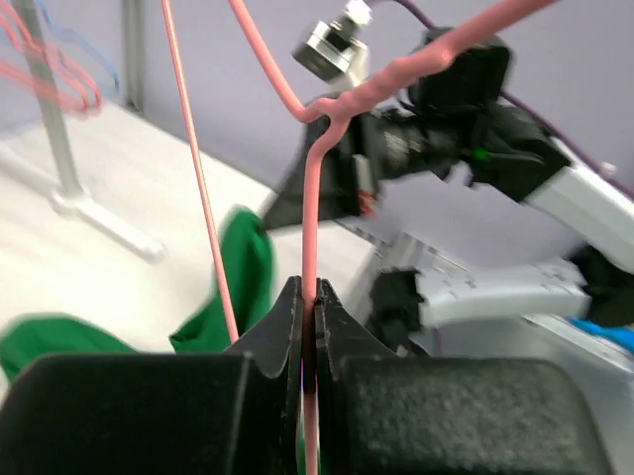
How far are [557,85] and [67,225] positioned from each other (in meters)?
0.795

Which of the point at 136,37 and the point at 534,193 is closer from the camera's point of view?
the point at 534,193

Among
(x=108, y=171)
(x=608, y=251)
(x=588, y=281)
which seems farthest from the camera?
(x=108, y=171)

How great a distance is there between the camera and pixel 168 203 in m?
0.713

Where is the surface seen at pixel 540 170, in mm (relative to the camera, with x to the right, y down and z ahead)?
(191, -61, 329)

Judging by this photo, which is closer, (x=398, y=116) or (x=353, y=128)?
(x=353, y=128)

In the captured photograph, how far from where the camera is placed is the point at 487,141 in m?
0.330

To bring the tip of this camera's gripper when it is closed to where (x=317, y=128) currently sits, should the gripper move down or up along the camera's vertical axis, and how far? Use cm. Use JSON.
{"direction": "up", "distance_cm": 11.0}

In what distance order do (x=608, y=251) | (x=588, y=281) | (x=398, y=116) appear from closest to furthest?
(x=398, y=116) → (x=608, y=251) → (x=588, y=281)

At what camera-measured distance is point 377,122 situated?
31.6 centimetres

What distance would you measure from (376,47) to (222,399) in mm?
710

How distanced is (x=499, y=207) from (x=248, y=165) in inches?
22.11

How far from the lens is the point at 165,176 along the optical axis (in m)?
0.763

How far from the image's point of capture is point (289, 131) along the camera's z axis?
0.828m

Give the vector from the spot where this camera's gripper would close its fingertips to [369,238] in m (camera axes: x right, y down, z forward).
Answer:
(0.112, -0.024, 0.680)

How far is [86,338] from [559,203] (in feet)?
1.792

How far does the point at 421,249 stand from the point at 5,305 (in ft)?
2.307

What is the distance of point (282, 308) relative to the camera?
0.366ft

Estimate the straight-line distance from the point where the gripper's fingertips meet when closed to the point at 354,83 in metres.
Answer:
0.236

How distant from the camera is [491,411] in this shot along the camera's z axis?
0.031m

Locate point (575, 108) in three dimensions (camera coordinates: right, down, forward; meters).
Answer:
(0.395, -0.205, 0.588)

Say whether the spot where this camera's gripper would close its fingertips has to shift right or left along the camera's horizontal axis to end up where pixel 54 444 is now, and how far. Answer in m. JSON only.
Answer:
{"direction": "left", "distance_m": 0.018}

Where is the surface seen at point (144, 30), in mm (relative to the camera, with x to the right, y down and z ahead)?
(-386, -467, 845)

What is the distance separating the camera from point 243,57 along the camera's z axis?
78.1 centimetres

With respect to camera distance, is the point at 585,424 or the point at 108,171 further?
the point at 108,171

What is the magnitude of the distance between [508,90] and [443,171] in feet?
1.192

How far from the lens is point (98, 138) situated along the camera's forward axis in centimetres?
79.1
